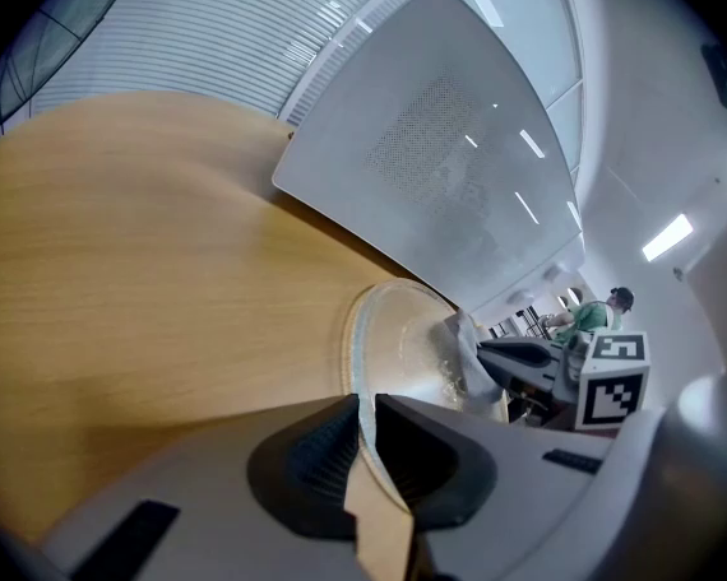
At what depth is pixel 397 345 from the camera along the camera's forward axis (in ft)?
0.505

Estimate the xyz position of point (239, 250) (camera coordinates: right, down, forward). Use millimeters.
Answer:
(-90, -30, 124)

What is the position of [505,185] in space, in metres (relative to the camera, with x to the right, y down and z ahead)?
(0.153, -0.117, 0.169)

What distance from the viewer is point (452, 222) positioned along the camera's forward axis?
0.667 ft

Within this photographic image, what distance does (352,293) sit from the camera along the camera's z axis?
0.176 meters

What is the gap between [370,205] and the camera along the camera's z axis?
0.189m

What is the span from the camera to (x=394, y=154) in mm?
155

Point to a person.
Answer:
(589, 316)

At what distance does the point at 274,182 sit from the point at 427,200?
0.153 metres

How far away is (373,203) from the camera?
18.8cm

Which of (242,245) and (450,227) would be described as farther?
(450,227)

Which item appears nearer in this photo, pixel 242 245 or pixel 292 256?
pixel 242 245

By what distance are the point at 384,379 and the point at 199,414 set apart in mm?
115

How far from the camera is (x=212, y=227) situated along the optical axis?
0.119 metres

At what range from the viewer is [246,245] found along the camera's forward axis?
132 mm

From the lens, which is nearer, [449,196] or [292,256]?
[292,256]

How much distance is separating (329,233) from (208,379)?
0.182 metres

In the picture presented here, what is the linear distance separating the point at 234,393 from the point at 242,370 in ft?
0.041
